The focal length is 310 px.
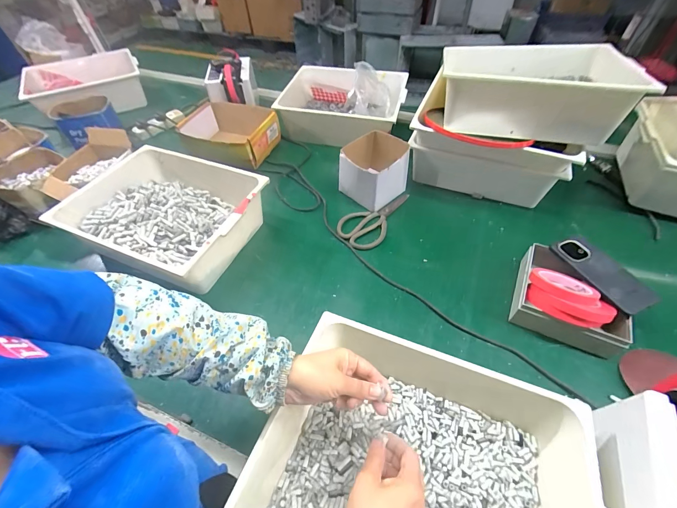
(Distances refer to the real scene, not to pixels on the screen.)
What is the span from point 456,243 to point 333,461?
0.486m

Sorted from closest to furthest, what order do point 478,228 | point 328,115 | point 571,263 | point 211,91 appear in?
point 571,263 → point 478,228 → point 328,115 → point 211,91

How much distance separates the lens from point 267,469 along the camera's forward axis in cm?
36.5

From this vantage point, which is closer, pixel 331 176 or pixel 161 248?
pixel 161 248

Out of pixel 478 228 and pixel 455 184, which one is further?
pixel 455 184

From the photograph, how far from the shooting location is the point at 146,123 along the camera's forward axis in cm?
102.0

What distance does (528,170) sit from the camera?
66.2cm

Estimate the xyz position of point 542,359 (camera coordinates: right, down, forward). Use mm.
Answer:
(345, 179, 520)

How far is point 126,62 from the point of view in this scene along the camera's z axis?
1194 mm

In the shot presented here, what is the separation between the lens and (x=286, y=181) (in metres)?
0.851

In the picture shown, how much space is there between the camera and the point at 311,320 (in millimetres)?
586

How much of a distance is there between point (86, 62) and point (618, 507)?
1.825 metres

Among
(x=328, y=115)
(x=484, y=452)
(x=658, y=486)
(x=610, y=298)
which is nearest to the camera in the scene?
(x=658, y=486)

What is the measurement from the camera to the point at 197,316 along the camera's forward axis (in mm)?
324

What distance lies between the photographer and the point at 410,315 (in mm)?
586

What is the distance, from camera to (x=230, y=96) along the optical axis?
964mm

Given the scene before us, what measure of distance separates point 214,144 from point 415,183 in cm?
56.7

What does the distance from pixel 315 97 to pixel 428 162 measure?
570 millimetres

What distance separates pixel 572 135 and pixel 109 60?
1544mm

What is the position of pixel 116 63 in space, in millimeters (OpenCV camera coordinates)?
(-853, -734, 1187)

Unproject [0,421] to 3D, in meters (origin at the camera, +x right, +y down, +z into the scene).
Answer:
(-0.174, 0.086, 0.159)

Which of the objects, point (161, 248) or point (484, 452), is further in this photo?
point (161, 248)

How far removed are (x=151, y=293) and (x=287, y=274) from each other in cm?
35.6
